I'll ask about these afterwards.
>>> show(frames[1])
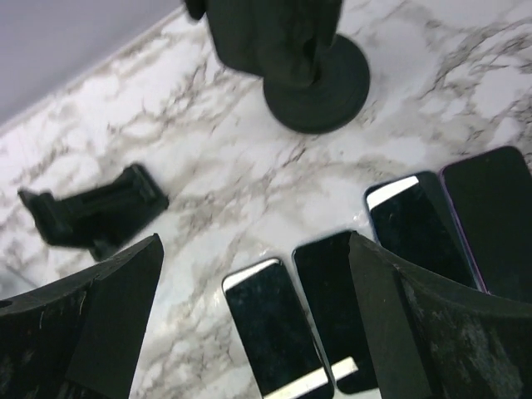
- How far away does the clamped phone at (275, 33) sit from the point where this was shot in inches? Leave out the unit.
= 8
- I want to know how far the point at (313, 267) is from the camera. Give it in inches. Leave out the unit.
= 13
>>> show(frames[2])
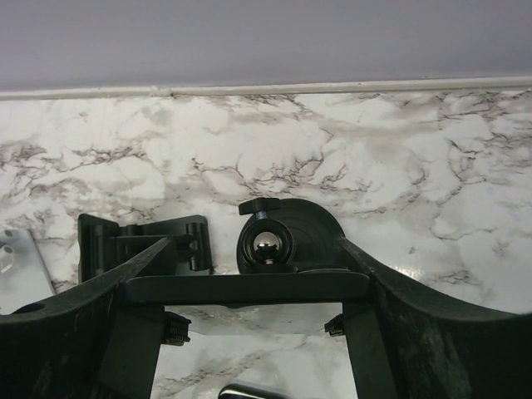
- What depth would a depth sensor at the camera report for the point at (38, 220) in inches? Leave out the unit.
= 16
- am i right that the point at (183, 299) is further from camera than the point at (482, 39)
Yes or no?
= No
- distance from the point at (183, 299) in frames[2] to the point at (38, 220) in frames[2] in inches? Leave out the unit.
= 16
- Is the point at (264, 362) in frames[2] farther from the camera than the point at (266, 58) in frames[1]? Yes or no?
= Yes
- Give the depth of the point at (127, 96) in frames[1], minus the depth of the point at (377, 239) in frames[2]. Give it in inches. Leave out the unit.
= 3
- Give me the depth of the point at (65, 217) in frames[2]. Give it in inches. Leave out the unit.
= 16
